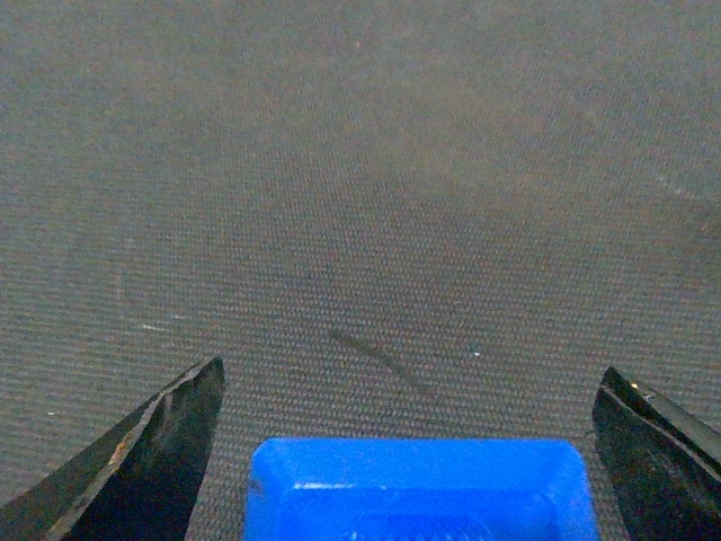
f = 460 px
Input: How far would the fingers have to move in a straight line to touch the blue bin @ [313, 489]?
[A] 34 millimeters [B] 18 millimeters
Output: [A]
